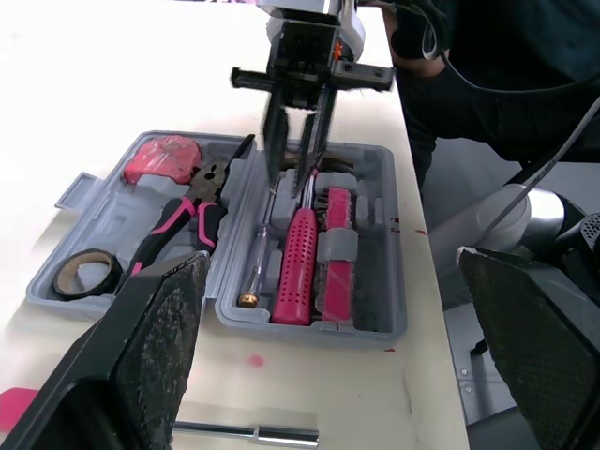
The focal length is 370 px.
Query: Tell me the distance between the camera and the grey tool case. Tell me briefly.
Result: Depth: 26.7 cm.
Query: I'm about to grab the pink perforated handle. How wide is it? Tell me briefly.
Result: It's about 2.1 cm across.
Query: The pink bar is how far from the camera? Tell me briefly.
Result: That's 23.9 cm.
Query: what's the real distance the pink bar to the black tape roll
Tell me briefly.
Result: Around 17.0 cm, point to point.
